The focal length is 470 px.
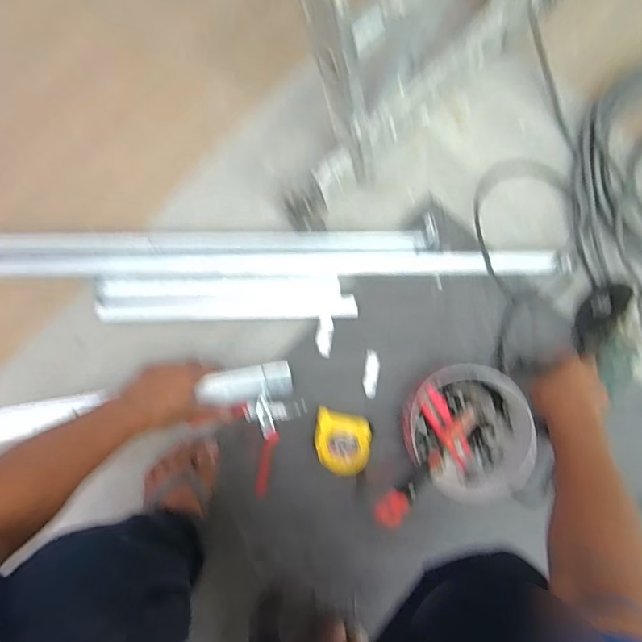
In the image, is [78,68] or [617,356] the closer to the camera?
[617,356]

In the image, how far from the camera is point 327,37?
0.525 meters

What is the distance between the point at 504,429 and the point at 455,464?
9.2 cm

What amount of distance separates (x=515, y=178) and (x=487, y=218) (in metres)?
0.078

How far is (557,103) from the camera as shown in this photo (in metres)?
0.765

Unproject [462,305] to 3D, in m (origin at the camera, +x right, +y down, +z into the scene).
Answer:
(0.227, -0.025, 0.760)

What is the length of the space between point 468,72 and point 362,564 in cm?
78.8

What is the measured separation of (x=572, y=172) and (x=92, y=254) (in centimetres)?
76.4

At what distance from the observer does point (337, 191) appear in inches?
28.99

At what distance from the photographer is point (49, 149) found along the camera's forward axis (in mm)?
792

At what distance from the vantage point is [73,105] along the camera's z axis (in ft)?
2.639

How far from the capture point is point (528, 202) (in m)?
0.769

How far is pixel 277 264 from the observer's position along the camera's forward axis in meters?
0.726

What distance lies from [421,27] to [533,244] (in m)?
0.362

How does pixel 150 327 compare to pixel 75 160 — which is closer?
pixel 150 327

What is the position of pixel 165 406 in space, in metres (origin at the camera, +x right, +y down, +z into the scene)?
(-0.192, 0.105, 0.588)

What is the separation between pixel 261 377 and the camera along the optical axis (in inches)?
25.96

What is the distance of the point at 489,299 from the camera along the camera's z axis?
29.86 inches

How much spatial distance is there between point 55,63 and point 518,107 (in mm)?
765

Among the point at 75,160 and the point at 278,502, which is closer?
the point at 278,502

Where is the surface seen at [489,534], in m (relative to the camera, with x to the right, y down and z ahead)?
(0.252, 0.319, 0.710)
